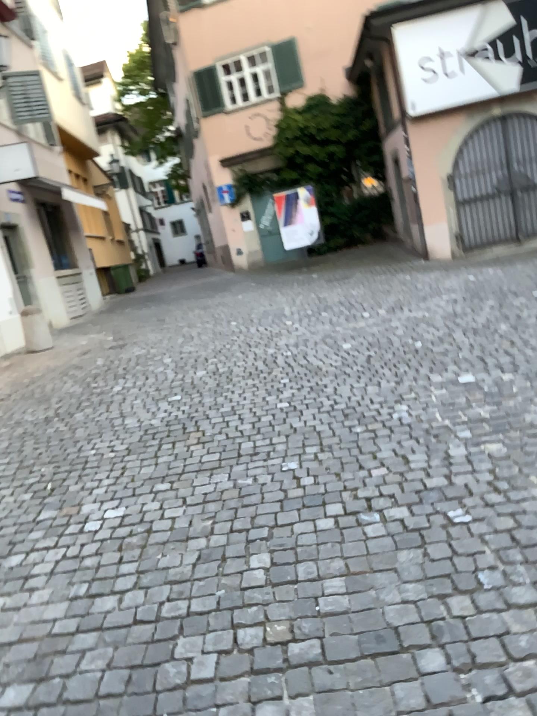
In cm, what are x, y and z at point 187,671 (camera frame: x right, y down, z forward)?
(-26, 103, 194)

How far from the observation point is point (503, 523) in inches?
95.0

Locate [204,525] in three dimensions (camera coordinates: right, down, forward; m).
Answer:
(-0.30, 0.83, 2.86)

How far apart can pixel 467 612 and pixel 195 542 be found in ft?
4.03

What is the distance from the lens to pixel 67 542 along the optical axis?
9.63ft

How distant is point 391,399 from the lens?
414 cm

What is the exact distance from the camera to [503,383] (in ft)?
13.4

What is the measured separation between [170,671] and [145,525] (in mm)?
1063

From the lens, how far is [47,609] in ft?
7.89

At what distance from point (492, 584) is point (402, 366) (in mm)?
2878

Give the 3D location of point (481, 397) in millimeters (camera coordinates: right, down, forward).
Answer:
(1382, 304, 3893)

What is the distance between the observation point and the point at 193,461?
3.69 metres

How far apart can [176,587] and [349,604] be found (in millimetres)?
713

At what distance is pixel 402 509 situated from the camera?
8.79 feet

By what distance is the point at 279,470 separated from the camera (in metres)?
3.35

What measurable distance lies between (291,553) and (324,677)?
0.70m

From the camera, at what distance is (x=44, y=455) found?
4246 mm

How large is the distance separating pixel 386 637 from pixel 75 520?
185 centimetres
